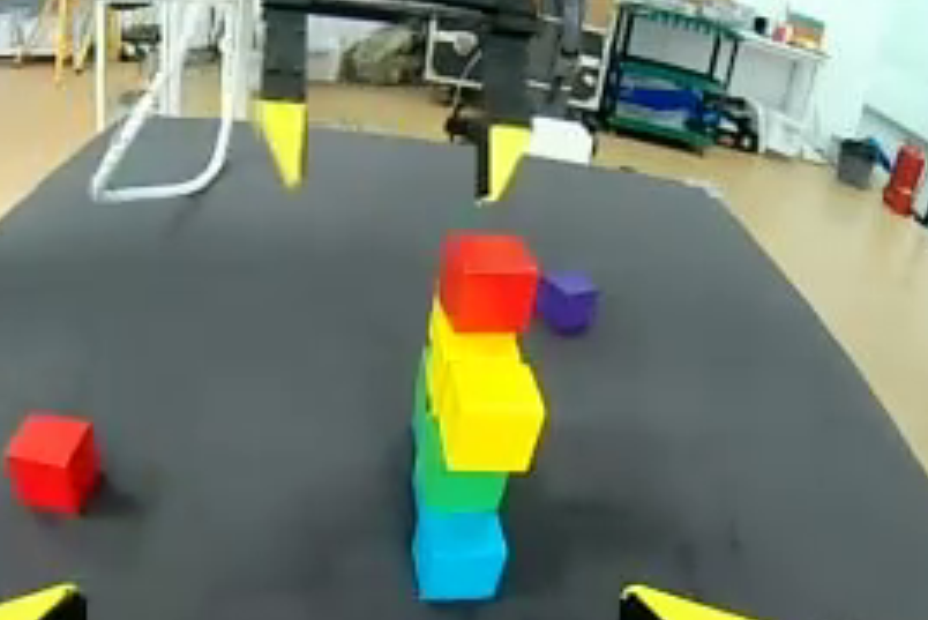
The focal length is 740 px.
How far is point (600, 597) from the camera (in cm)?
29.0
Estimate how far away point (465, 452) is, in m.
0.26
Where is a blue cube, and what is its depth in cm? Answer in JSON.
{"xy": [462, 548], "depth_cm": 27.3}
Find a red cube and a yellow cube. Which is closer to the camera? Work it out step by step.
Red cube: at (53, 462), depth ≈ 28.2 cm
Yellow cube: at (489, 417), depth ≈ 25.3 cm
Depths: 25.3 < 28.2
Closer to the camera: yellow cube
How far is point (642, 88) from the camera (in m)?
3.82
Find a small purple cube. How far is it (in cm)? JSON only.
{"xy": [569, 296], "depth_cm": 45.9}
